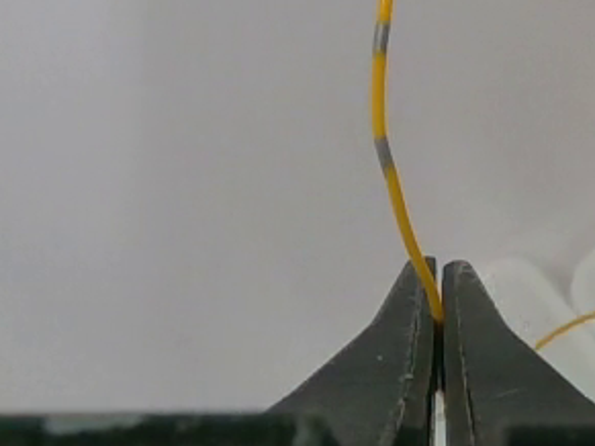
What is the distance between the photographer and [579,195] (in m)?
0.620

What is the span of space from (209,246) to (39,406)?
0.188 meters

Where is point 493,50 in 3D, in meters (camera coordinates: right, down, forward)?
(0.134, -0.118, 0.530)

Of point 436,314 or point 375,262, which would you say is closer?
point 436,314

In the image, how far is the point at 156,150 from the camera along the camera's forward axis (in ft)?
1.762

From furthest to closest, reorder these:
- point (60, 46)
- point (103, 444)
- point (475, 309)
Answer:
point (60, 46), point (475, 309), point (103, 444)

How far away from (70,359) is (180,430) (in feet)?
2.035

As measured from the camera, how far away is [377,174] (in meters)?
0.575

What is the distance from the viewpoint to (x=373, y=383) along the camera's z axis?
8.9cm

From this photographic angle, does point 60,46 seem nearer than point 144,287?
Yes

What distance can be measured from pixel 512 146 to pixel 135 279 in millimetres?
288

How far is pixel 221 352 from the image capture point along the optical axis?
652mm

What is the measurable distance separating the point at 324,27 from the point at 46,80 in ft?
0.547

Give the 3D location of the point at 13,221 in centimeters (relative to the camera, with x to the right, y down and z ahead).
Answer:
(-17.8, -0.1, 55.2)

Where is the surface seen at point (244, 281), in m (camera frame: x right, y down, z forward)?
(-0.037, 0.043, 0.613)

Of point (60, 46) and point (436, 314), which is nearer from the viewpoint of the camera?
point (436, 314)

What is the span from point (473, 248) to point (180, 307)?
22.8 centimetres

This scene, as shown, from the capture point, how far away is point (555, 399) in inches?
3.17

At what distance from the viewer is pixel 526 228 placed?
0.632 metres

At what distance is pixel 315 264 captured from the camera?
24.23 inches

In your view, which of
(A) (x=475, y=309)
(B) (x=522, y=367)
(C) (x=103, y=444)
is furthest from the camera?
(A) (x=475, y=309)

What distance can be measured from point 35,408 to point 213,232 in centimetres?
20.3

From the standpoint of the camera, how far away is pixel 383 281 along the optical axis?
63.8 cm
